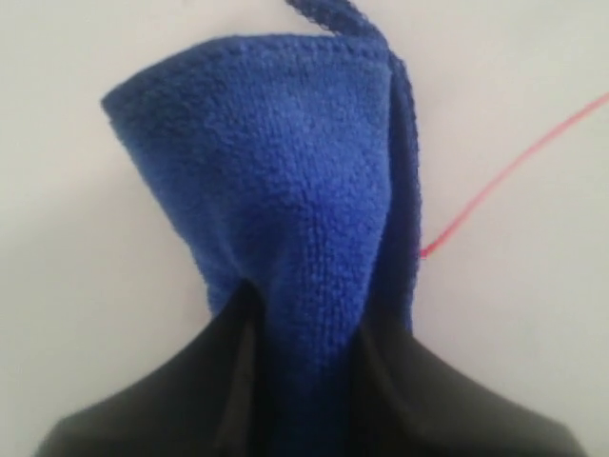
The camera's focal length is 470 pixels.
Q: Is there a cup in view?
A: No, no cup visible.
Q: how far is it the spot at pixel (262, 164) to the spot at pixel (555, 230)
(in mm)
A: 92
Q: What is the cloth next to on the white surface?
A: A red line.
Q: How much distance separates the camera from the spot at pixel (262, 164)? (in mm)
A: 90
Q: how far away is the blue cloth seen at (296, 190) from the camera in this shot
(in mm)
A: 90
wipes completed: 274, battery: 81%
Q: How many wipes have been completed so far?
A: 274 wipes have been completed.
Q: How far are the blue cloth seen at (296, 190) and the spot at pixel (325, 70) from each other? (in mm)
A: 24
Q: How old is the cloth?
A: Can't tell from the photo.
